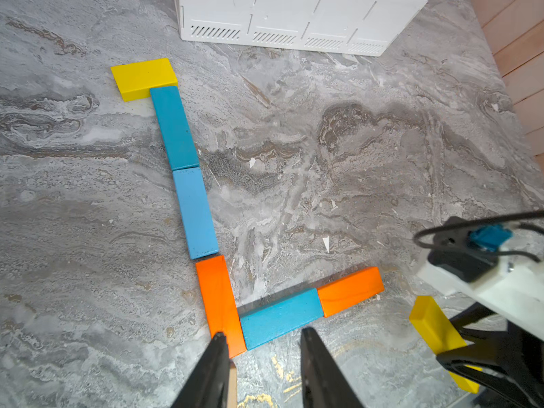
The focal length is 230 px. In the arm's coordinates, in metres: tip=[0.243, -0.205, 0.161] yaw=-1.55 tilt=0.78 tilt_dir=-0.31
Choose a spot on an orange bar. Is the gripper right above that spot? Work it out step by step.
Orange bar: at (349, 291)
Going straight down, the gripper lands at: (222, 302)
Offset right in the picture ≈ 0.144 m
Offset up in the picture ≈ 0.006 m
Picture right, in the arm's axes = (cos(yaw), sin(yaw)) = (cos(-1.55), sin(-1.55)) = (0.021, -1.000)
Picture up, in the arm's axes = (-sin(yaw), cos(yaw)) = (1.000, 0.021)
Move = offset right * picture right + offset up * picture up = 0.144 * (0.021, -1.000) + 0.006 * (1.000, 0.021) = (0.009, -0.144) m
New position = tip + move = (0.243, -0.205) + (0.009, -0.144) = (0.252, -0.349) m
Distance to move = sqrt(0.009^2 + (-0.144)^2) = 0.144 m
Lined up (within 0.02 m)? 0.144 >= 0.02, so no
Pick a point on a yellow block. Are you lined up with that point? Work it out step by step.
Yellow block: at (138, 77)
Going straight down, the gripper lands at: (222, 302)
Offset right in the picture ≈ -0.098 m
Offset up in the picture ≈ 0.212 m
Picture right, in the arm's axes = (cos(yaw), sin(yaw)) = (cos(-1.55), sin(-1.55)) = (0.021, -1.000)
Picture up, in the arm's axes = (-sin(yaw), cos(yaw)) = (1.000, 0.021)
Move = offset right * picture right + offset up * picture up = -0.098 * (0.021, -1.000) + 0.212 * (1.000, 0.021) = (0.210, 0.102) m
New position = tip + move = (0.243, -0.205) + (0.210, 0.102) = (0.453, -0.103) m
Distance to move = sqrt(0.210^2 + 0.102^2) = 0.233 m
Lined up (within 0.02 m)? 0.233 >= 0.02, so no
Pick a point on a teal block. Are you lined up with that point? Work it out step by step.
Teal block: at (167, 102)
Going straight down, the gripper lands at: (222, 302)
Offset right in the picture ≈ -0.067 m
Offset up in the picture ≈ 0.190 m
Picture right, in the arm's axes = (cos(yaw), sin(yaw)) = (cos(-1.55), sin(-1.55)) = (0.021, -1.000)
Picture up, in the arm's axes = (-sin(yaw), cos(yaw)) = (1.000, 0.021)
Move = offset right * picture right + offset up * picture up = -0.067 * (0.021, -1.000) + 0.190 * (1.000, 0.021) = (0.189, 0.071) m
New position = tip + move = (0.243, -0.205) + (0.189, 0.071) = (0.432, -0.134) m
Distance to move = sqrt(0.189^2 + 0.071^2) = 0.202 m
Lined up (within 0.02 m)? 0.202 >= 0.02, so no
